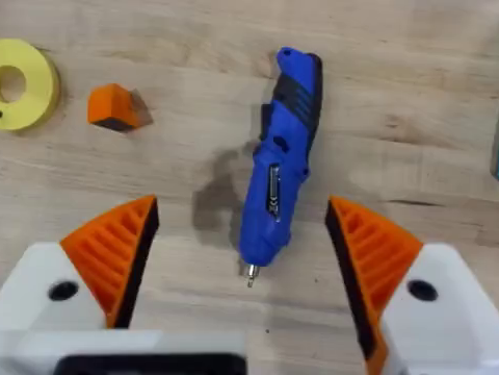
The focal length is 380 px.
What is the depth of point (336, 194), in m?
0.388
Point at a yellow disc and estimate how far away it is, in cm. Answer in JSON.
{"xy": [4, 53], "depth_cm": 37.0}
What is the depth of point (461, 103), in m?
0.385
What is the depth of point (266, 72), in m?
0.385
